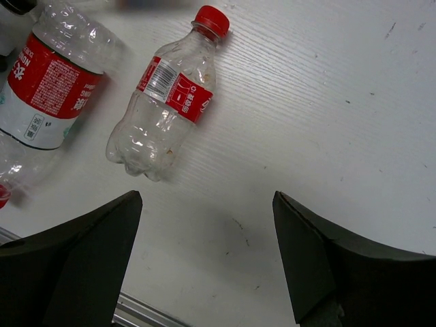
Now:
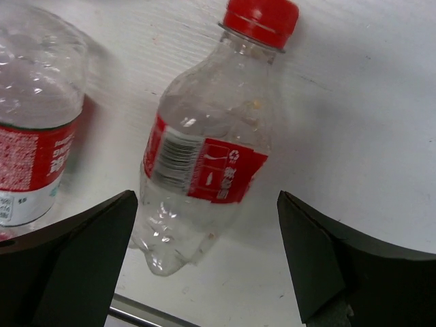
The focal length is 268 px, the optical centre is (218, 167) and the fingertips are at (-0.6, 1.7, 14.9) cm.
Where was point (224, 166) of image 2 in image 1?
[187, 92]
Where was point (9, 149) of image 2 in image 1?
[59, 77]
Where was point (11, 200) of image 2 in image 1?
[41, 121]
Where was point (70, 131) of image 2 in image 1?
[95, 82]
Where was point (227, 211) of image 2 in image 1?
[187, 127]
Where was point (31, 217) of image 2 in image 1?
[45, 145]
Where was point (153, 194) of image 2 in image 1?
[143, 102]
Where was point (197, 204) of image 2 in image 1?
[169, 113]
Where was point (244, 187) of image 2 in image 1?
[197, 111]
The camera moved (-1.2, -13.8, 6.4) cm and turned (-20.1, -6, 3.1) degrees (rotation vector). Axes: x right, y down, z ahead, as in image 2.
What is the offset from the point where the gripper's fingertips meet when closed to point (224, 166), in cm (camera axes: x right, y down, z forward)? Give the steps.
Match in image 1: (187, 92)
Lens distortion: small
Corrected for the turn = (187, 92) rotated by (20.1, 6, -3.1) degrees = (205, -23)
Shift in y = -23 - 166 = -189 px
Pixels from centre = -23 - 167 = -190 px
Depth = (focal length * move down - pixels from centre * move ahead) / shift = (268 * (-13.8) - (-190) * 6.4) / (-189) = (-3698.4 - (-1216)) / (-189) = -2482.4 / (-189) = 13.1 cm
Right of the camera = (x - centre x) * depth / focal length = (224 - 218) * 13.1 / 268 = 0.3 cm
Down from the camera = (y - centre y) * depth / focal length = (166 - 167) * 13.1 / 268 = 0.0 cm
Offset = (right, down, depth) - fingertips = (0.3, 0.0, 13.1) - (-0.6, 1.7, 14.9) = (0.9, -1.7, -1.8) cm
Would closing now pinch that exact spot? no
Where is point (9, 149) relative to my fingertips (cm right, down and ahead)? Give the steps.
Match in image 1: (59, 77)
Lens distortion: small
Corrected for the turn = (59, 77) rotated by (20.1, 6, -3.1) degrees = (61, -27)
Shift in y = -27 - 149 = -176 px
Pixels from centre = -27 - 167 = -194 px
Depth = (focal length * move down - pixels from centre * move ahead) / shift = (268 * (-13.8) - (-194) * 6.4) / (-176) = (-3698.4 - (-1241.6)) / (-176) = -2456.8 / (-176) = 14.0 cm
Right of the camera: about -11.1 cm
Down from the camera: about -1.0 cm
Offset = (right, down, depth) - fingertips = (-11.1, -1.0, 14.0) - (-0.6, 1.7, 14.9) = (-10.5, -2.7, -0.9) cm
Would closing now pinch that exact spot? no
